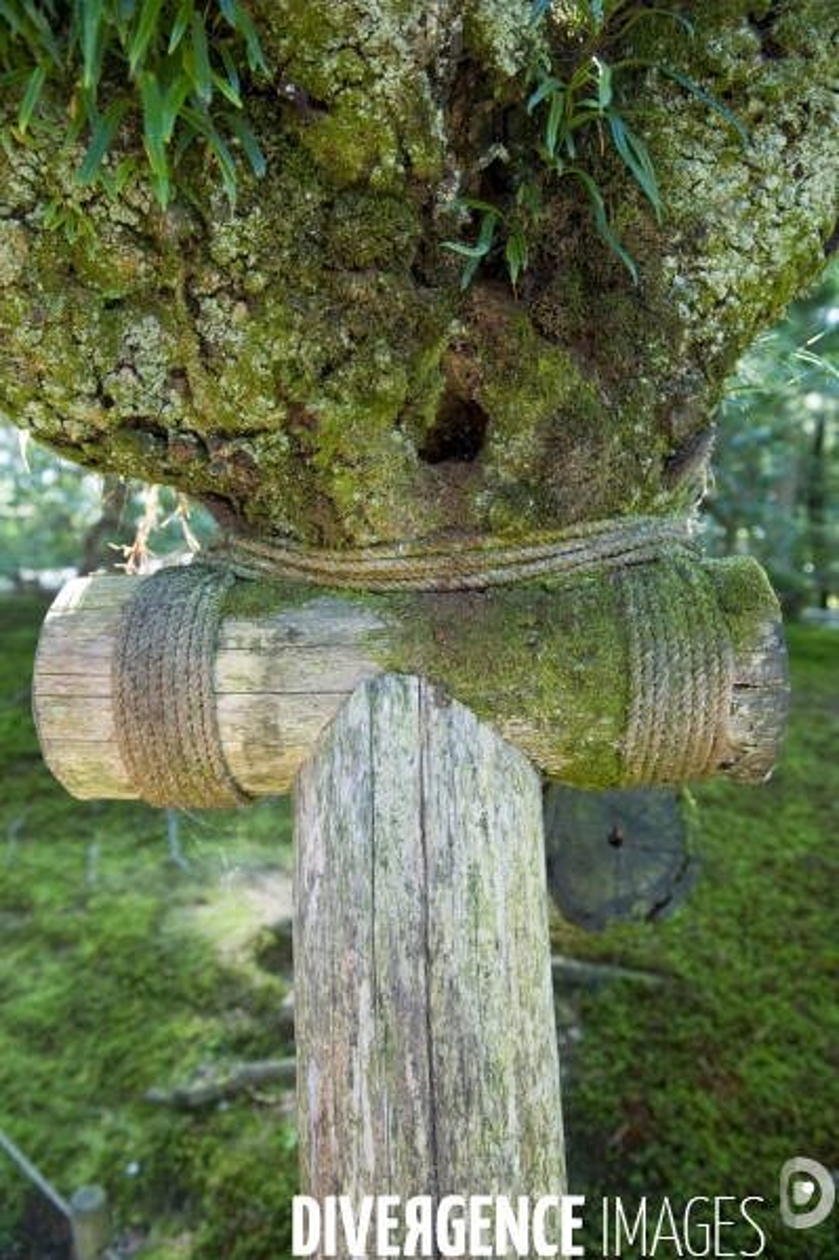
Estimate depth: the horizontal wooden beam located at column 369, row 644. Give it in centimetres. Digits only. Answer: 69.3
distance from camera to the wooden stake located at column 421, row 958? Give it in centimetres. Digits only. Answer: 63.8
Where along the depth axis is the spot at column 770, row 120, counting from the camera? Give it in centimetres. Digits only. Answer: 71.5
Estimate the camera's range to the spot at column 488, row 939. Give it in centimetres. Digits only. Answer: 64.8
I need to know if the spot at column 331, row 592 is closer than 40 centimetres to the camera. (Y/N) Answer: N
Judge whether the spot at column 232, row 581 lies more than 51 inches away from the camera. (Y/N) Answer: N
